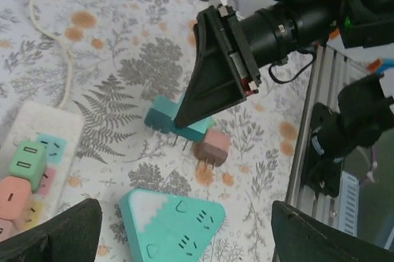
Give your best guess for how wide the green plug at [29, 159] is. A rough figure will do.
Best guess: 4 centimetres.
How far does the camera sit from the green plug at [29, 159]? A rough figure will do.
Around 31 centimetres.
